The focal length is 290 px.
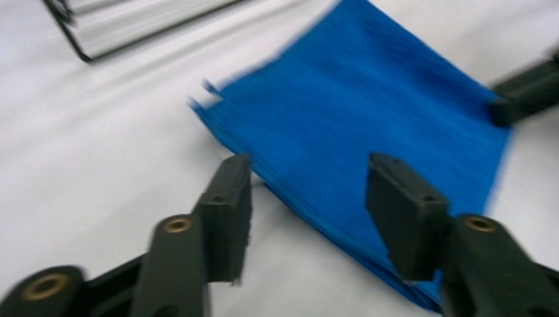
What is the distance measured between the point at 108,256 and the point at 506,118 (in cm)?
24.0

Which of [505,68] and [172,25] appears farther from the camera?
[505,68]

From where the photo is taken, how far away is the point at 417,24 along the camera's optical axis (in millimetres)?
258

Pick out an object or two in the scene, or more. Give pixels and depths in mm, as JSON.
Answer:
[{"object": "blue towel", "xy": [368, 119], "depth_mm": 175}]

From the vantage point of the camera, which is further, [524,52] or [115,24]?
[524,52]

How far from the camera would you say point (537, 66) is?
7.27 inches

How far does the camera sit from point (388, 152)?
167 millimetres

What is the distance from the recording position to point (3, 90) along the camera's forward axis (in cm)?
16.9

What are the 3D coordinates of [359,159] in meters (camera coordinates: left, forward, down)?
(-0.045, 0.161, 0.000)

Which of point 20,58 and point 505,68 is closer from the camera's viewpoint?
point 20,58

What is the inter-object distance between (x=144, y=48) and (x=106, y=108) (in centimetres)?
5.7

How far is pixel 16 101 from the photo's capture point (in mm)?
166

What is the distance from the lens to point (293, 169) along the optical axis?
0.15m

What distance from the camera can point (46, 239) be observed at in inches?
5.15

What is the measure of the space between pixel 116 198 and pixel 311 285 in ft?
0.35

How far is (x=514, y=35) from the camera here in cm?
27.0

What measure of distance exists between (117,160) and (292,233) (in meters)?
0.10

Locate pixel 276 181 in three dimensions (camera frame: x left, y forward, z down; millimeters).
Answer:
(2, 149, 12)
